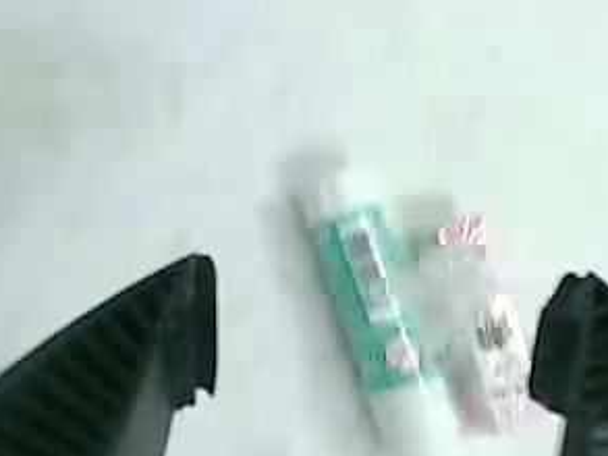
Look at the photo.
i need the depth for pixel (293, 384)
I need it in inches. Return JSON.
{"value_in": 10.3}
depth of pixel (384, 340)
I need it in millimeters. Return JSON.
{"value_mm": 258}
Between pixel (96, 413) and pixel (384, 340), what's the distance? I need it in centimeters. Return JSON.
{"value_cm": 16.1}
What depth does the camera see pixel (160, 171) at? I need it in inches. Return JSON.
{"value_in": 10.7}
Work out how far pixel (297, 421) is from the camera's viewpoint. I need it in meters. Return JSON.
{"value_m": 0.258}
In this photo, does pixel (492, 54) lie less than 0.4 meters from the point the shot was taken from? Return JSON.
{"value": true}
